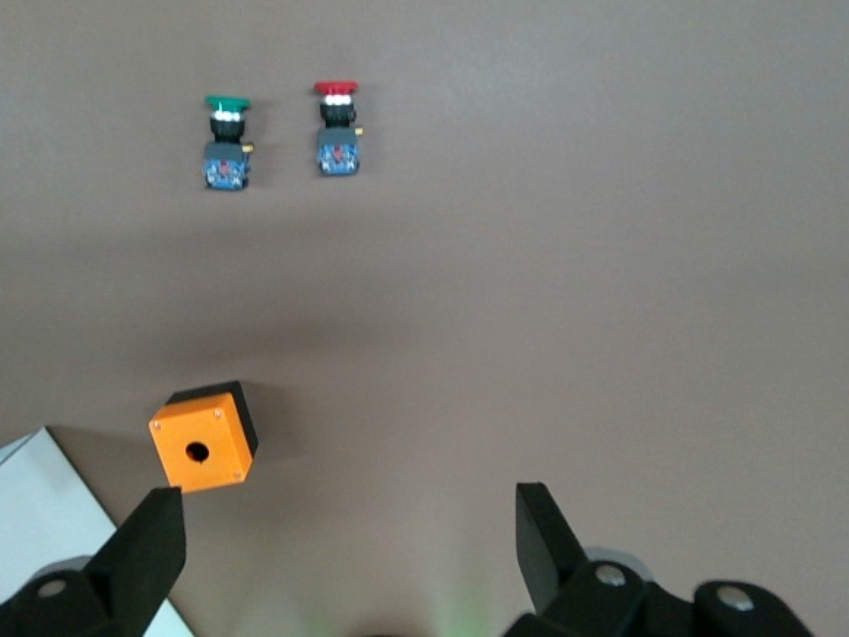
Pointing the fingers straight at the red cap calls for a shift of 3.6 cm to the left and 19.1 cm up.
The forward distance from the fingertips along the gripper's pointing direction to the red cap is 33.5 cm.
